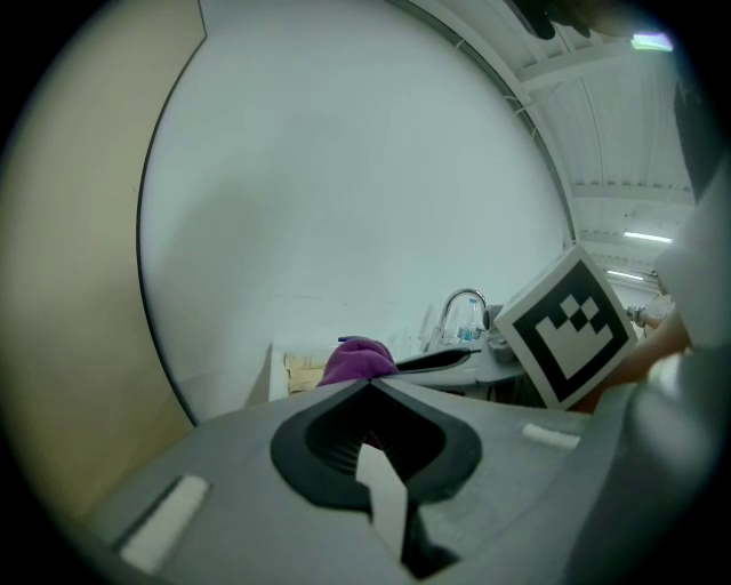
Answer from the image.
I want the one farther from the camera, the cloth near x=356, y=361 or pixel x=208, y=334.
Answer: I think pixel x=208, y=334.
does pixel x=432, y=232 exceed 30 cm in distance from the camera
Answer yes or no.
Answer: yes
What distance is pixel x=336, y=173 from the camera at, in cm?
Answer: Depth: 39.3 cm.
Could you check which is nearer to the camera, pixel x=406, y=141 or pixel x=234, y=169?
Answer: Pixel x=234, y=169 sits closer.
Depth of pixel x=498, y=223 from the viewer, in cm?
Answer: Pixel x=498, y=223 sits about 72.9 cm away.
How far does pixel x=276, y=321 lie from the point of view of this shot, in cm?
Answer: I'd say 40.1 cm.
